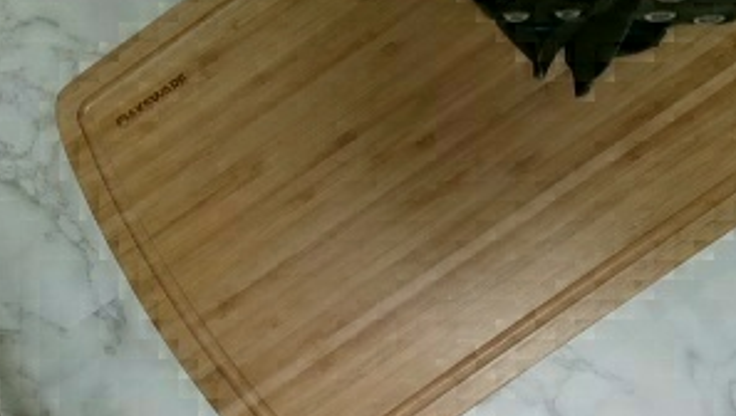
Depth reading at the point at (375, 360)? Use inches. Format: JSON
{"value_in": 17.4}

Distance of the point at (345, 236) relative to the point at (392, 392)? Use inches. Format: JSON
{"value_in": 3.7}

Depth of the point at (85, 8) from the viewer? Use inches. Format: JSON
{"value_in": 19.7}

camera to the point at (278, 137) distance pls
Use inches. Format: JSON
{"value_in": 18.1}

